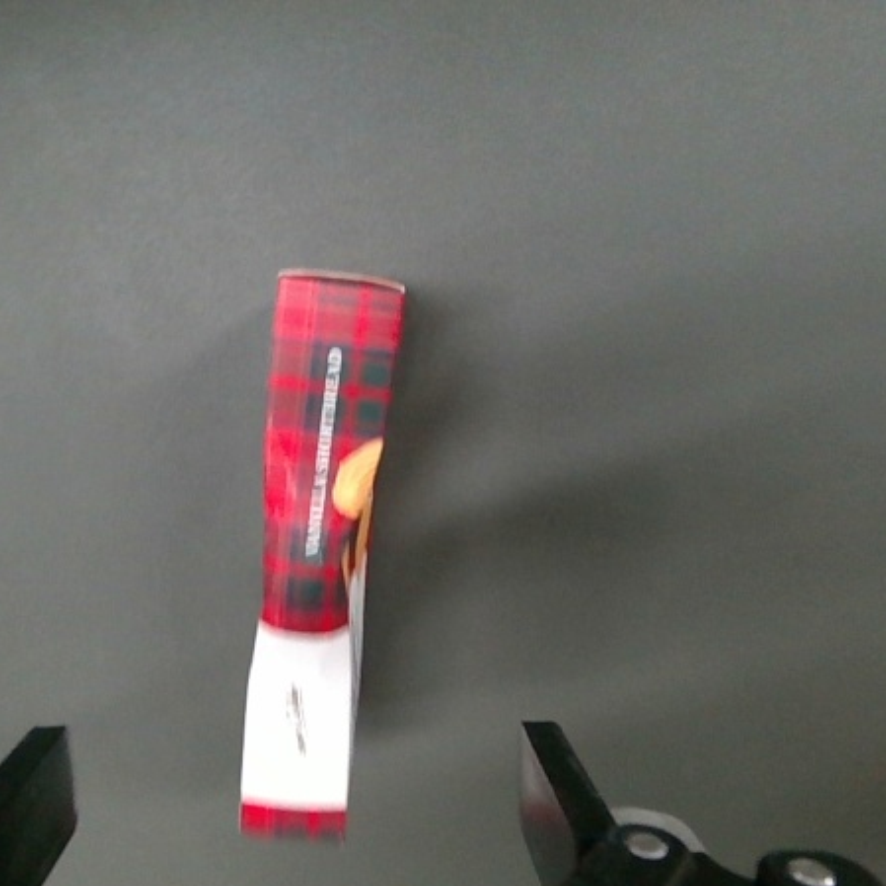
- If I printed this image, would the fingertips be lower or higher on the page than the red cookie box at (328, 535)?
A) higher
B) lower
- B
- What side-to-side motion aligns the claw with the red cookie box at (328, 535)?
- 0.7 cm to the right.
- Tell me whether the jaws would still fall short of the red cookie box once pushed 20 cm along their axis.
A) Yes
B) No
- B
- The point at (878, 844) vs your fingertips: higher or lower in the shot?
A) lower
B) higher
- A
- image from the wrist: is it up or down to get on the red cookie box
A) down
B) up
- B
